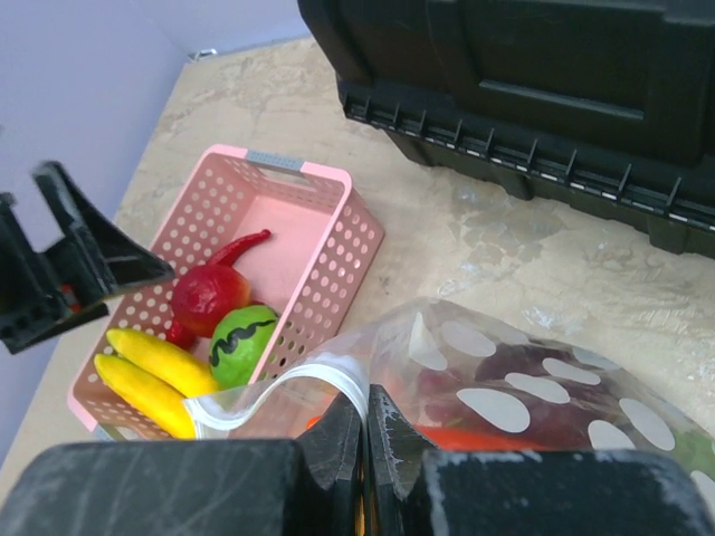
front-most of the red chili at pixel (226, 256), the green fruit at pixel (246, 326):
the green fruit
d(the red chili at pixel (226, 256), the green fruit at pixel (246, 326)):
0.153 m
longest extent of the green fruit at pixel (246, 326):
0.070 m
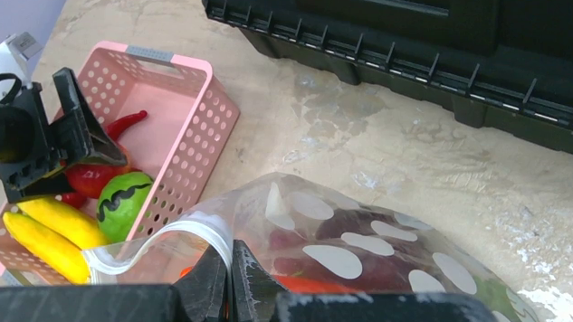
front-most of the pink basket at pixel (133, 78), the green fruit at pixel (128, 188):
the green fruit
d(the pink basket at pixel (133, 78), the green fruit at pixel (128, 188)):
0.211 m
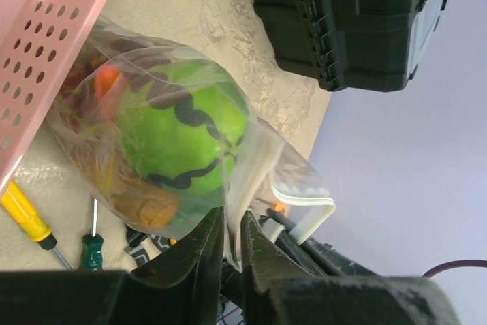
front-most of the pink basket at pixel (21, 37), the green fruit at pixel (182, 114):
the green fruit
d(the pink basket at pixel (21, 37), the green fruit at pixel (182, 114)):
0.144 m
